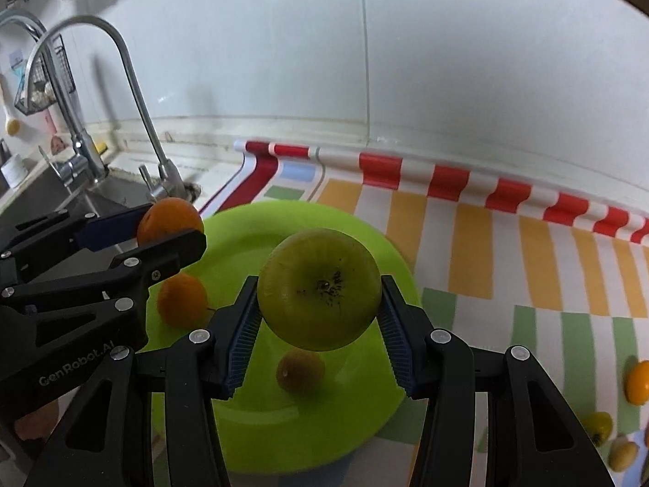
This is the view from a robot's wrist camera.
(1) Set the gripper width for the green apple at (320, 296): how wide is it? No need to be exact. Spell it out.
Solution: four centimetres
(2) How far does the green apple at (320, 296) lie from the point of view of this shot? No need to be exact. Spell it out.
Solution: nine centimetres
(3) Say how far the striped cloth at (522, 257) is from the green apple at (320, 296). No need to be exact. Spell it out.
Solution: twenty-one centimetres
